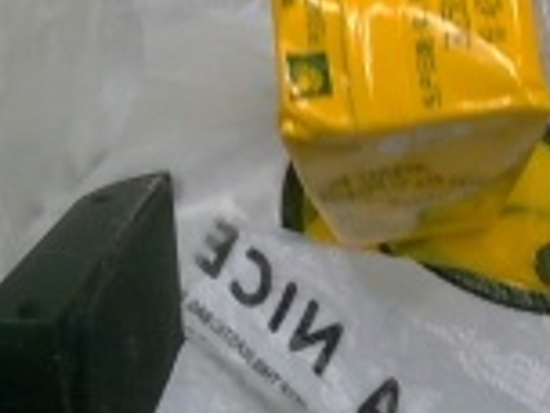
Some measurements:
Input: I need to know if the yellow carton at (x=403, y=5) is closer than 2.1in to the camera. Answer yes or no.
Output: No.
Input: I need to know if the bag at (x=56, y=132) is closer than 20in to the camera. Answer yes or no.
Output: Yes.
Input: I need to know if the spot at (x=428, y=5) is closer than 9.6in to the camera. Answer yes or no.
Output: Yes.
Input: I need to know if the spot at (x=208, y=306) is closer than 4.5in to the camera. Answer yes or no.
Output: No.
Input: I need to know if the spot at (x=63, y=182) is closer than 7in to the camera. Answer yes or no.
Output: No.
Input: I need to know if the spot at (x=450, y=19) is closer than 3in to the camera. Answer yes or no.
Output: No.
